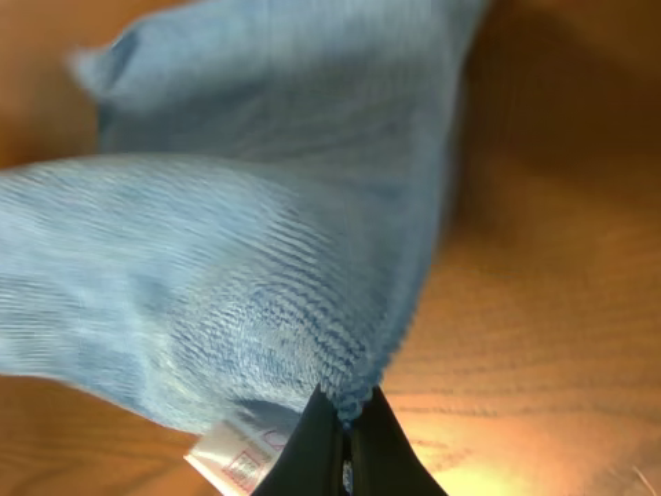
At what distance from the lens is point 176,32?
0.935ft

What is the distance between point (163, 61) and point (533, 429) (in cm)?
29.7

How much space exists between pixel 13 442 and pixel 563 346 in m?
0.425

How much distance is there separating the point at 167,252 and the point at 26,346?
16.0 cm

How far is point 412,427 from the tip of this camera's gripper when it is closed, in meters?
0.133

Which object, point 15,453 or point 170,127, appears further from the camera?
point 15,453

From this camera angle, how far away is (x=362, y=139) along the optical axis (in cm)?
22.6

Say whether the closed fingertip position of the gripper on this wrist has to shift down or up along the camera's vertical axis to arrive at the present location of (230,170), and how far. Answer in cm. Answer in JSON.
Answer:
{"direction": "up", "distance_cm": 7.1}

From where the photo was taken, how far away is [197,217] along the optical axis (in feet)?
0.706

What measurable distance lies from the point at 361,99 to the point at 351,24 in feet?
0.129

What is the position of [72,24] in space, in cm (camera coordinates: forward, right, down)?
(35.2, -20.3, -17.6)

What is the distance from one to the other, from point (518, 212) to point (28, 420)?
0.401m

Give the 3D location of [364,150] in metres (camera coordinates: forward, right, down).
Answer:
(0.225, 0.017, -0.049)

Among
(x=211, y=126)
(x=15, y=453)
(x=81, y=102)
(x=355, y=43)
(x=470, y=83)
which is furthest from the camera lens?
(x=15, y=453)

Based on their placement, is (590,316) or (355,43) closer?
(590,316)

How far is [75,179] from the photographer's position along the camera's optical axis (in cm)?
24.6

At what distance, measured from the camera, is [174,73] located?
0.288 m

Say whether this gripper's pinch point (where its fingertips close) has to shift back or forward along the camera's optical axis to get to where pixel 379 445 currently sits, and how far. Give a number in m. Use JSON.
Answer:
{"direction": "back", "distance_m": 0.028}

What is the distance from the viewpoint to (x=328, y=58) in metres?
0.234

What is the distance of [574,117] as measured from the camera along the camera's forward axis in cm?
18.2

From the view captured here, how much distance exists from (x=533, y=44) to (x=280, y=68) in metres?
0.130

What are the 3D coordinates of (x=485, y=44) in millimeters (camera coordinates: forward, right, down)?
(200, 70, -92)

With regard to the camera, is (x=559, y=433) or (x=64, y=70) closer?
(x=559, y=433)

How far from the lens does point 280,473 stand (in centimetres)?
6.2

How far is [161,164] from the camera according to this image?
0.229m

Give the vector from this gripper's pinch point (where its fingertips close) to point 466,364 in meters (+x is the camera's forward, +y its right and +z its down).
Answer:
(0.106, 0.060, 0.018)

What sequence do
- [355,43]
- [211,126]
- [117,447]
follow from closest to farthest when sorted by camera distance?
[355,43] < [211,126] < [117,447]
